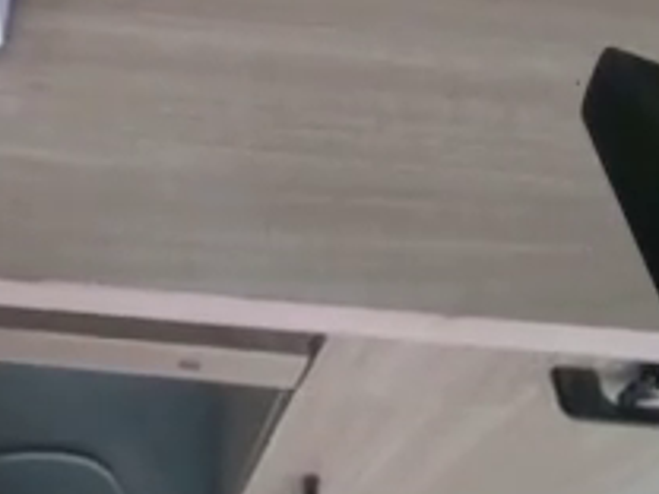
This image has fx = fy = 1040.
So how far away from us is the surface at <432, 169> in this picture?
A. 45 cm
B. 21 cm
A. 45 cm
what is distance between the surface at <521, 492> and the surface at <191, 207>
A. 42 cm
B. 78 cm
A. 42 cm
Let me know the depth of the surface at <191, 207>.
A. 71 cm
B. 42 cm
B. 42 cm
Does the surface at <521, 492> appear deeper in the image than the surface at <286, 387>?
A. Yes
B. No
A. Yes
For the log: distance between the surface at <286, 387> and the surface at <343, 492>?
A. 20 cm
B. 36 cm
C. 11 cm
A. 20 cm
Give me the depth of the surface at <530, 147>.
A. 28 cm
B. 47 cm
B. 47 cm
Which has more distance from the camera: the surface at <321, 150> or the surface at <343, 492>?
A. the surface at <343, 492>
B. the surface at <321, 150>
A. the surface at <343, 492>
